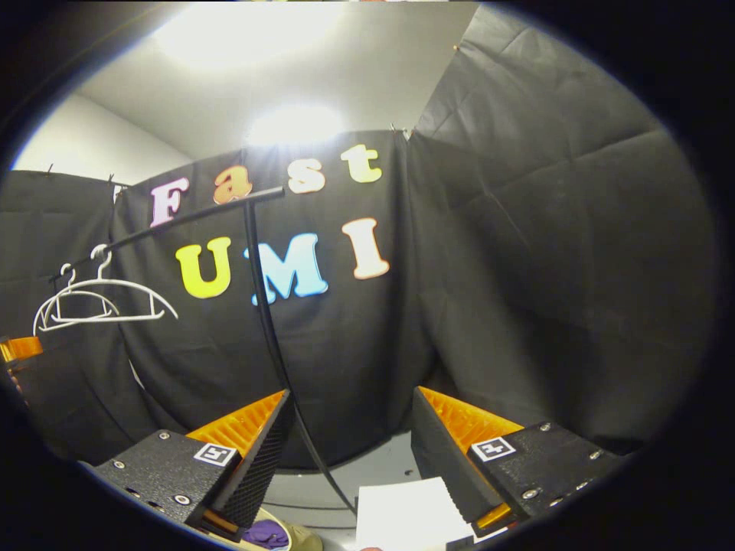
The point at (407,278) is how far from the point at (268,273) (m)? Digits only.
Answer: 0.639
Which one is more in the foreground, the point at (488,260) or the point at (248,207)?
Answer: point at (248,207)
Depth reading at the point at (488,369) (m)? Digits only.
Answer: 0.613
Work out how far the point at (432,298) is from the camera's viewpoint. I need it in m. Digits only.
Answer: 0.985
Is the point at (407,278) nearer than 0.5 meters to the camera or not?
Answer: no
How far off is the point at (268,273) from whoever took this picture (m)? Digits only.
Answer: 1.047
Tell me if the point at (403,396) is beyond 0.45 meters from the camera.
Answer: yes
